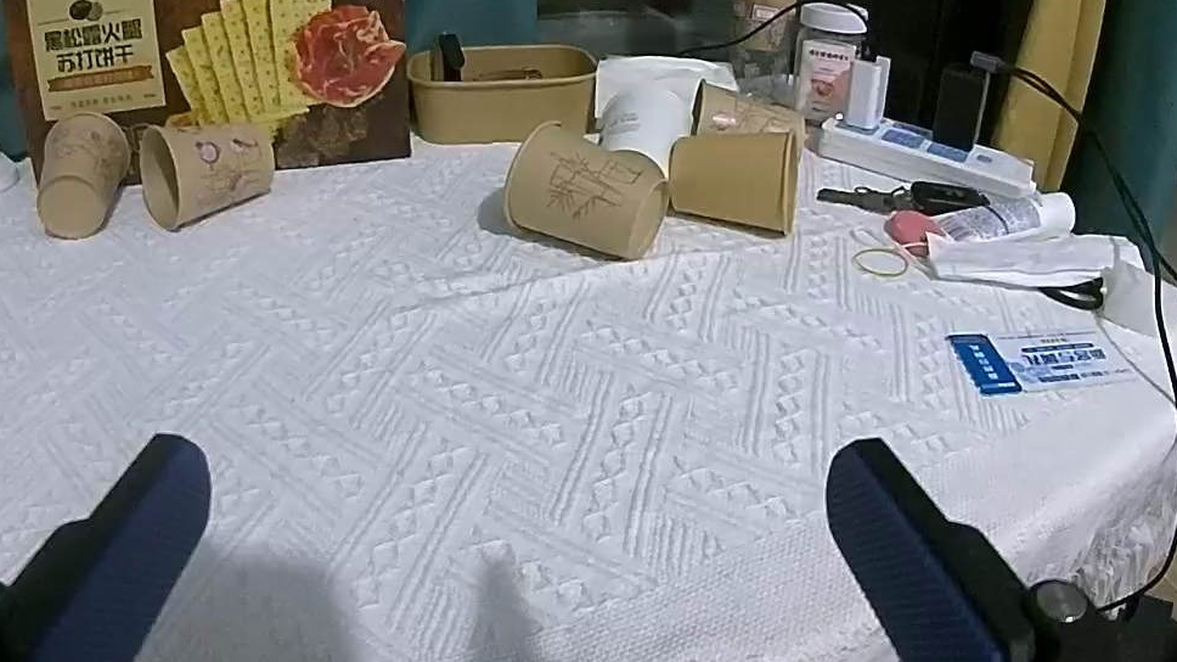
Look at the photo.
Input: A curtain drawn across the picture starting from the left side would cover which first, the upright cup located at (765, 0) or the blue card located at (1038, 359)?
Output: the upright cup
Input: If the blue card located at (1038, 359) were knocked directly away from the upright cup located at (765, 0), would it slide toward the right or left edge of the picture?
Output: right
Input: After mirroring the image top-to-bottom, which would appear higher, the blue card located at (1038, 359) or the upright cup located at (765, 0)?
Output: the blue card
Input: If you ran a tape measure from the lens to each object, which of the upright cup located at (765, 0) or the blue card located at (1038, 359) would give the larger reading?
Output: the upright cup
